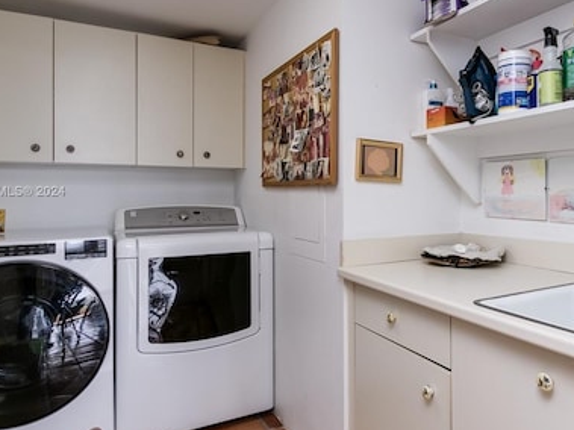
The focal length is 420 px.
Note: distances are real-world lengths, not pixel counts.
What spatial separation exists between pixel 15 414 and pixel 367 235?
1.60m

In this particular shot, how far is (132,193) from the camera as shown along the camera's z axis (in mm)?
2879

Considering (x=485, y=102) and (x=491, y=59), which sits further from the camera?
(x=491, y=59)

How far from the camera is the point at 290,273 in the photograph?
2.13 m

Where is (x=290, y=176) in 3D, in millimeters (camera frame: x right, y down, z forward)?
(28, -190, 2044)

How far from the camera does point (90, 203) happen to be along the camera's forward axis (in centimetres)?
280

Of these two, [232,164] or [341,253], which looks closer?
[341,253]

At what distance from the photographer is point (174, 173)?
2.96 m

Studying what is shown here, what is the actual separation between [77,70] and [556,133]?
2.39 meters

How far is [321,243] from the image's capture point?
71.0 inches

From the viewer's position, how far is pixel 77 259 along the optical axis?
2.02m

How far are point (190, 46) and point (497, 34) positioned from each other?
179 cm

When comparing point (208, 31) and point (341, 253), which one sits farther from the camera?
point (208, 31)

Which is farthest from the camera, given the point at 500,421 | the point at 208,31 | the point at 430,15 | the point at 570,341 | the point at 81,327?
the point at 208,31

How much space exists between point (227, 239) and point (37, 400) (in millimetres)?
996

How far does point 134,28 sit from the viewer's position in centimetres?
274

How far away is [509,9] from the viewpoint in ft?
4.63

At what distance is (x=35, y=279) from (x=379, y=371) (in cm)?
148

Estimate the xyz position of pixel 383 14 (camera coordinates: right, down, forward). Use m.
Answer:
(0.40, -0.83, 1.65)

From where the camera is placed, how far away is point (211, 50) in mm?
2672

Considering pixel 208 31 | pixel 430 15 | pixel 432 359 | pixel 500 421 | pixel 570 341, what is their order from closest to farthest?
pixel 570 341
pixel 500 421
pixel 432 359
pixel 430 15
pixel 208 31

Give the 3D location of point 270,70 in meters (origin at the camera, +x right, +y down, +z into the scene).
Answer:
(-0.08, -0.80, 2.33)

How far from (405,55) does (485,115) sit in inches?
19.3
